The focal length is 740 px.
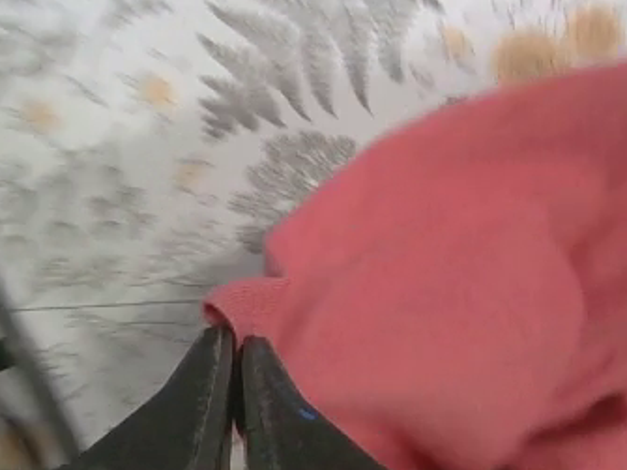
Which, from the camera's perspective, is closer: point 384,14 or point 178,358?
point 178,358

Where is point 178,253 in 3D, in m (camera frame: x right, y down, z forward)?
(-0.066, 0.009, 0.352)

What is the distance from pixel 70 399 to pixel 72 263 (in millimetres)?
65

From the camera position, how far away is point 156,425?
0.092 metres

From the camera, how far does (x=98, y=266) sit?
34.5 centimetres

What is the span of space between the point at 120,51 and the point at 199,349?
266 mm

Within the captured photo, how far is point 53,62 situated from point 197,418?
0.991 ft

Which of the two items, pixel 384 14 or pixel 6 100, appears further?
pixel 384 14

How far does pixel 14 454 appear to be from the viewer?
1.070 feet

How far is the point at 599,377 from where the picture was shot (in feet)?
0.925

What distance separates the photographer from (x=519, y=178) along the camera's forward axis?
254 mm

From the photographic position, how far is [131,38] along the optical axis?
36.2cm

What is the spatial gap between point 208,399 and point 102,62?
29.1 centimetres

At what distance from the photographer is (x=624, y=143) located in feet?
0.875

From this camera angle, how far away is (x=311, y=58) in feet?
1.230

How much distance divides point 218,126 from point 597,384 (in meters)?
0.205

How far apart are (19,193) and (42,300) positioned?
0.173 ft

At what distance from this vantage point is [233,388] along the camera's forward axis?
0.374 feet

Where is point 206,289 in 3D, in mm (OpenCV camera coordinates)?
(-52, 26, 353)

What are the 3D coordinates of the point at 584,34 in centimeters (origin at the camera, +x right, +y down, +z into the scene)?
(14.1, -10.4, 40.1)
